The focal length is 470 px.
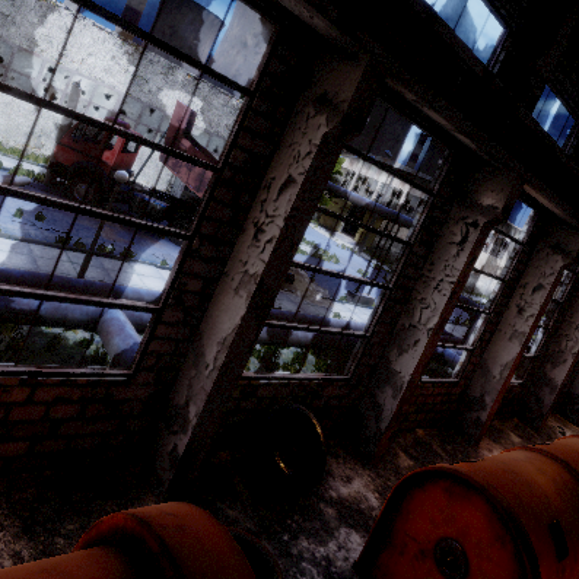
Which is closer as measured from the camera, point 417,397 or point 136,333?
point 136,333

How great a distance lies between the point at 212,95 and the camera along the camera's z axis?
29.3 metres

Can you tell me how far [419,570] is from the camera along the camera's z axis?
21.6 ft

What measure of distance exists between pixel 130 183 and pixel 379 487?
17557mm

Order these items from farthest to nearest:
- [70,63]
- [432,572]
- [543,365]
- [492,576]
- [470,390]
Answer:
[70,63] > [543,365] > [470,390] > [432,572] > [492,576]

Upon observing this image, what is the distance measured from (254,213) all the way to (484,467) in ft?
15.8

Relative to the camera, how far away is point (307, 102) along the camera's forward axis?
5999 mm

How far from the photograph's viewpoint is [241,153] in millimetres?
6069

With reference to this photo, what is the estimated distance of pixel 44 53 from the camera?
2385cm

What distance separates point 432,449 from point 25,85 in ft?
103

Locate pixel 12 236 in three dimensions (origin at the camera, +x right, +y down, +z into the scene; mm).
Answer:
(-7956, -1653, 14403)

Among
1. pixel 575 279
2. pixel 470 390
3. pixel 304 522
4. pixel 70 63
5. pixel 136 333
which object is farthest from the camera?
pixel 70 63

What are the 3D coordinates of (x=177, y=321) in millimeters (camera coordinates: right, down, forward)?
(-1505, 386, 6743)

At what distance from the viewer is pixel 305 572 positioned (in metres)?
7.07

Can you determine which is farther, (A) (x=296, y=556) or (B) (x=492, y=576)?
(A) (x=296, y=556)

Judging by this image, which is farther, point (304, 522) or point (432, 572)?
point (304, 522)

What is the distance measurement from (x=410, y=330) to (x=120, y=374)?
5.52m

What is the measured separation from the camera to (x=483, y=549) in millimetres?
5963

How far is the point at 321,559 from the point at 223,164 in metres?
5.80

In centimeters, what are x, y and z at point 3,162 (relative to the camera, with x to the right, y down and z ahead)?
(-1308, -603, 2246)

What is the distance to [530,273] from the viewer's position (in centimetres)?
1213

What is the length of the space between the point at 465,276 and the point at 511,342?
14.6 feet

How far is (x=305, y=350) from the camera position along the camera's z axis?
15.6 meters
